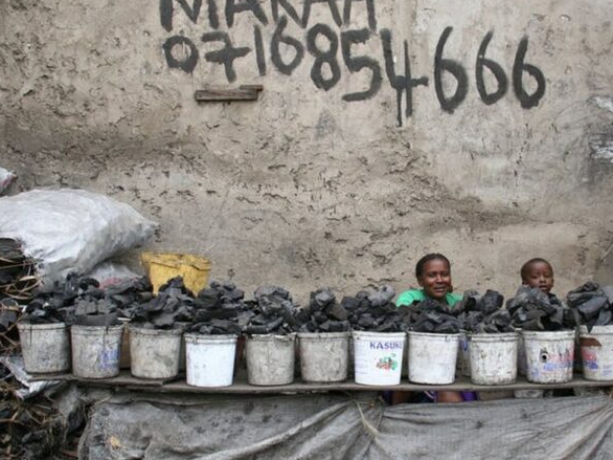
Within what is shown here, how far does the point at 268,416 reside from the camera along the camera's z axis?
11.9 ft

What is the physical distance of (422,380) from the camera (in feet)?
11.6

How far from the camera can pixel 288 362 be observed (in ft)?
11.6

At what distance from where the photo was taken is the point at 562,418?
360cm

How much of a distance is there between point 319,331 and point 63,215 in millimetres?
2081

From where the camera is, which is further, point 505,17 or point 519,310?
point 505,17

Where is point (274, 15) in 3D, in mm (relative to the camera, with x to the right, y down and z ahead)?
(-208, -1409, 5796)

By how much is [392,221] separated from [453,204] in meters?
0.42

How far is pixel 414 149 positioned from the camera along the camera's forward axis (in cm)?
576

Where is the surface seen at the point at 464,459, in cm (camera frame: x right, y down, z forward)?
(66, 96, 359)

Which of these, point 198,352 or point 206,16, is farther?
point 206,16

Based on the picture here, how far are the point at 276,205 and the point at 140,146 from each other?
3.26 ft

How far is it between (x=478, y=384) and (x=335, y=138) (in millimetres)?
2634

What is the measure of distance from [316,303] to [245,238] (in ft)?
7.45

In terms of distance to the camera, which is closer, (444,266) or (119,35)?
(444,266)

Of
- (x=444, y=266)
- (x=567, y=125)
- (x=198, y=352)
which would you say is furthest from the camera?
(x=567, y=125)

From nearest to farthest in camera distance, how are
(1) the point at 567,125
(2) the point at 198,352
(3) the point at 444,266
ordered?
1. (2) the point at 198,352
2. (3) the point at 444,266
3. (1) the point at 567,125

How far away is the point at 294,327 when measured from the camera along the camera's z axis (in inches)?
141

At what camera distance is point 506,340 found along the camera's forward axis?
3471mm

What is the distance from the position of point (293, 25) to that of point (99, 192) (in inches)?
67.0

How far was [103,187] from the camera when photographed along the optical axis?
233 inches

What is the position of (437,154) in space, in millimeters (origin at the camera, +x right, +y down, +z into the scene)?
(869, -499, 5764)

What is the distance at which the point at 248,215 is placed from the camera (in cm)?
583
